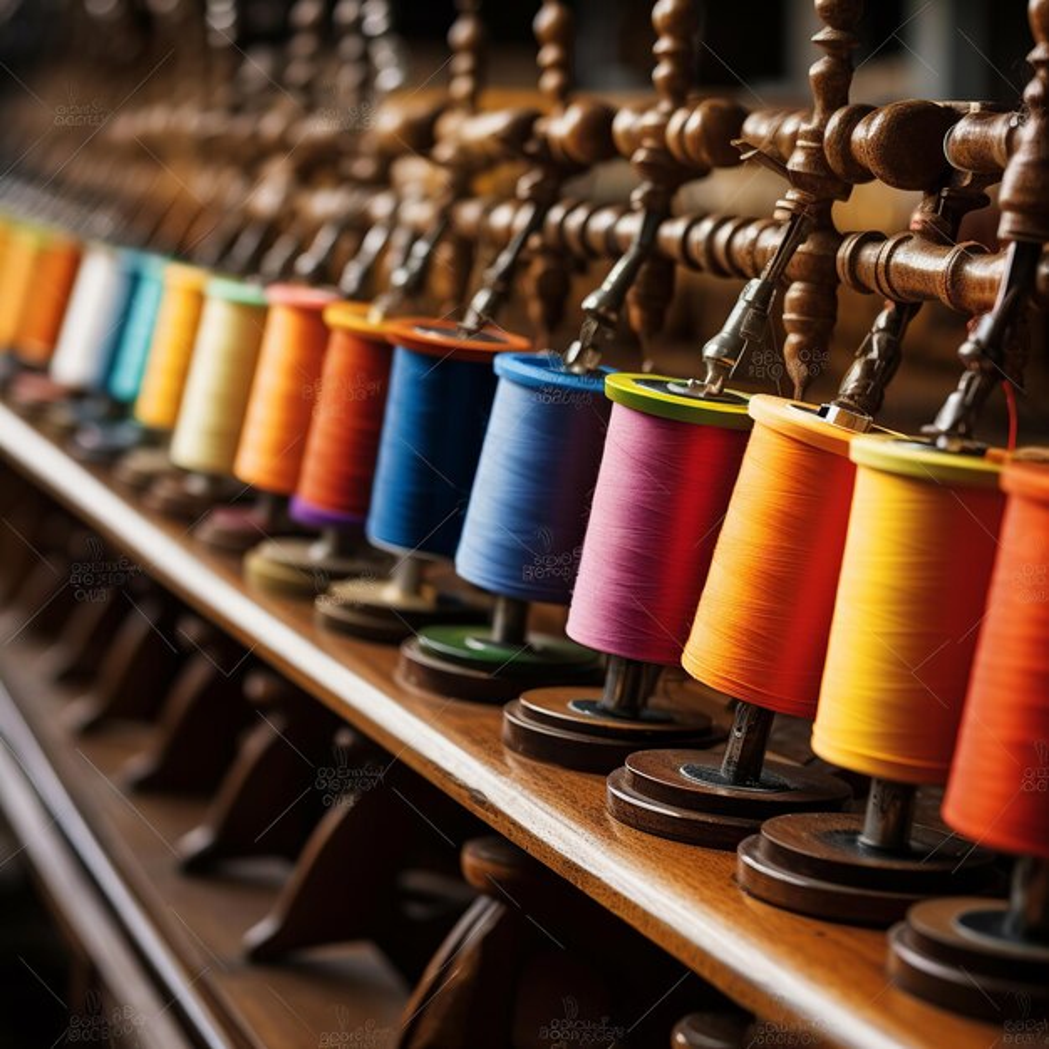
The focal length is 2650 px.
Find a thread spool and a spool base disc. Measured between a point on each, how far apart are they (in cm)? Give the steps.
Thread spool: at (890, 687), depth ≈ 92.1 cm
Spool base disc: at (853, 870), depth ≈ 94.4 cm
Gap across the image ≈ 6.7 cm
Depth gap = 94.4 - 92.1 = 2.3 cm
Total distance = √(gap across the image² + depth gap²) = √(6.7² + 2.3²) = 7.1 cm
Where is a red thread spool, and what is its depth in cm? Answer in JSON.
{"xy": [346, 421], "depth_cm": 135.2}
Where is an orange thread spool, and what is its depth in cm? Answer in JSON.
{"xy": [776, 563], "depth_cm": 98.4}
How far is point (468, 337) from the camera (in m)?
1.281
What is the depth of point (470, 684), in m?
1.215
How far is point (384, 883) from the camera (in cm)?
144.7
